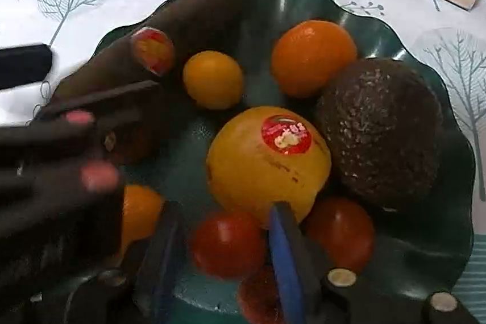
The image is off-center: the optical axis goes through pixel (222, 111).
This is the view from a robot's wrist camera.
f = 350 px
> From the gripper camera's point of view, where exactly is the mandarin? Please answer with x, y, z in centimetres using the axes x forward, y right, z down.
(16.5, 4.2, -3.1)
> Can you work out the 3D position of the stickered yellow citrus relative to the camera? Please use x forward, y right, z down and give the numbers in centimetres.
(12.5, 1.5, 1.6)
> Suppose the camera sits at the origin with axes x forward, y right, z down. Where, in centimetres, is the avocado?
(12.8, 6.3, 0.3)
